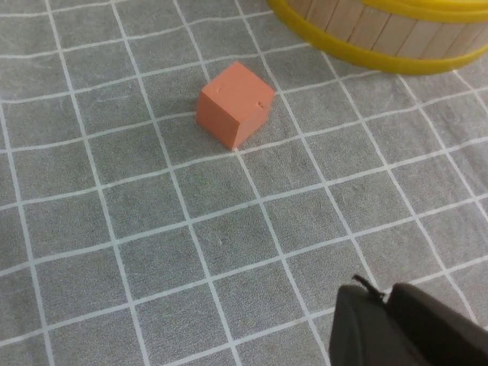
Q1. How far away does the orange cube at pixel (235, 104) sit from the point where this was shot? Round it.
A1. 31 cm

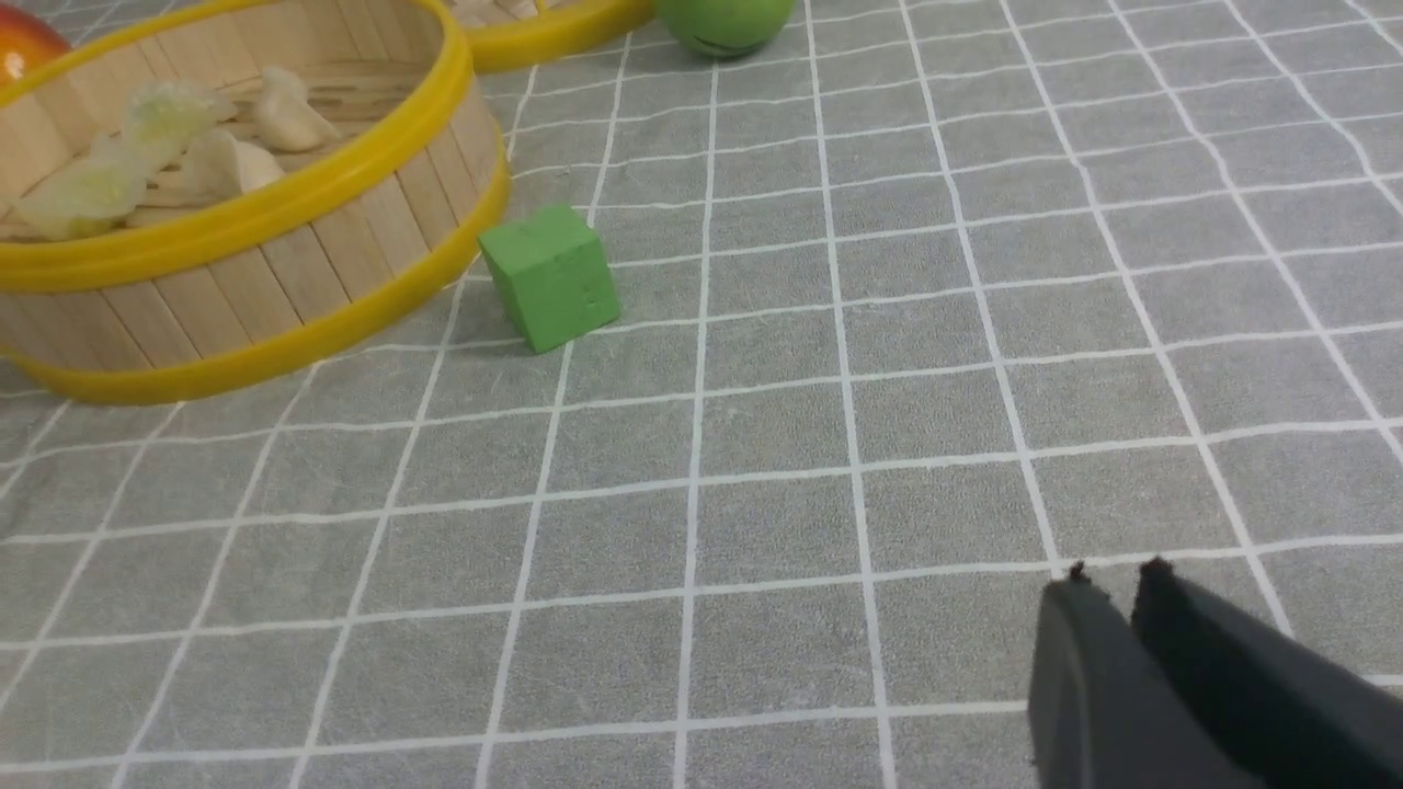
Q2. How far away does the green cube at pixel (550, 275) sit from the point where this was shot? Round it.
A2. 34 cm

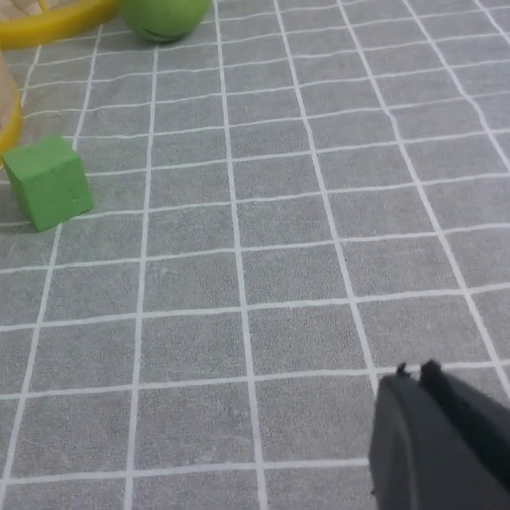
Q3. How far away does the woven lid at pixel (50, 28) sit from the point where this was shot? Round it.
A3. 54 cm

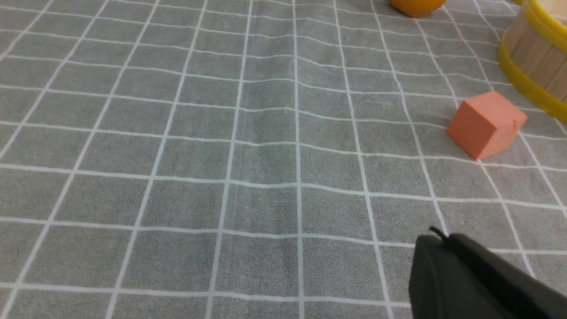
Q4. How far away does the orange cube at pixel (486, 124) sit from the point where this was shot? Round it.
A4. 30 cm

